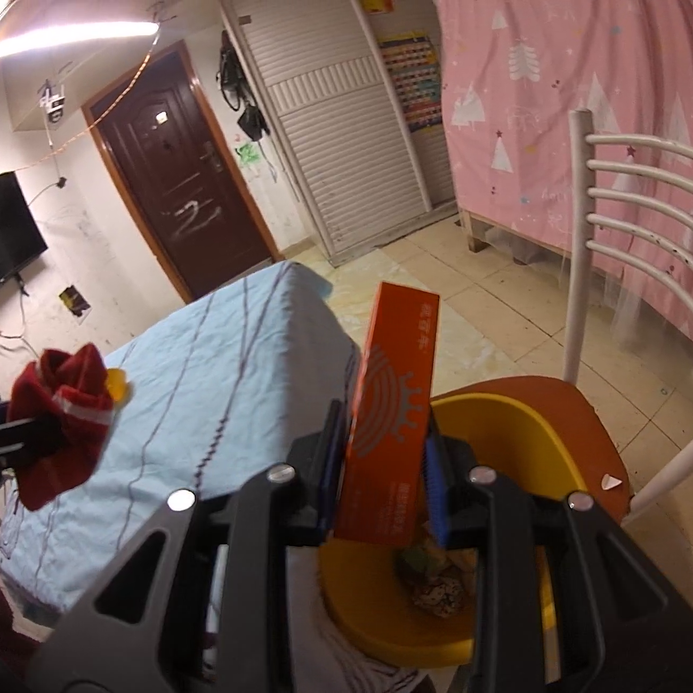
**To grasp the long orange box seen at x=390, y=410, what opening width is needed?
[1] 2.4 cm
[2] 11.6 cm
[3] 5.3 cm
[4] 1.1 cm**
1

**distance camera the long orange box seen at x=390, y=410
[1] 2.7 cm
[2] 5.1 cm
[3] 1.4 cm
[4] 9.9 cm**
4

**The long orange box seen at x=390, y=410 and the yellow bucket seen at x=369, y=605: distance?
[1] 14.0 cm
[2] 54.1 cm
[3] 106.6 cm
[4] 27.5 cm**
4

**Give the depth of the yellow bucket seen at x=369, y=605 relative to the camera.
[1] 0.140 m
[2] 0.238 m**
2

